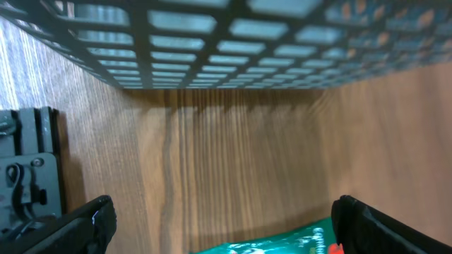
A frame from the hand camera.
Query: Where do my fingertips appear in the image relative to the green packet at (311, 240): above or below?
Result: above
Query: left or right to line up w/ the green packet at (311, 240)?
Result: right
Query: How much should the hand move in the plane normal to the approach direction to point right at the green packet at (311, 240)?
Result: right 122 millimeters, then down 216 millimeters
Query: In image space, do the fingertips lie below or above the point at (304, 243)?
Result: above
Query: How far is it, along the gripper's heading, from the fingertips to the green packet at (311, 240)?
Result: about 151 millimeters
